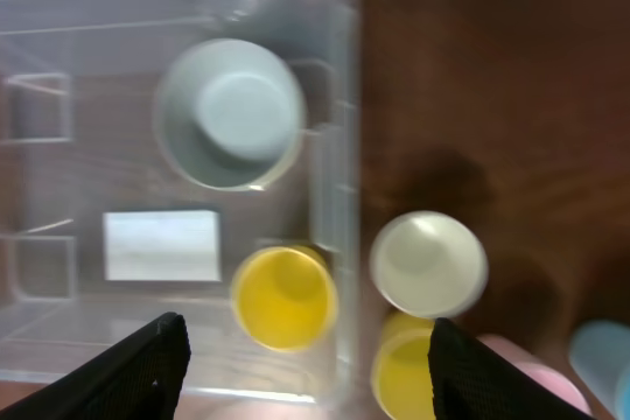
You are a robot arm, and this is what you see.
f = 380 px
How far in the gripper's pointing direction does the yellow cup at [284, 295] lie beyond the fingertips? 222mm
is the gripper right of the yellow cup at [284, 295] yes
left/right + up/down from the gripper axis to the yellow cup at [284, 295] left: 20mm / down: 155mm
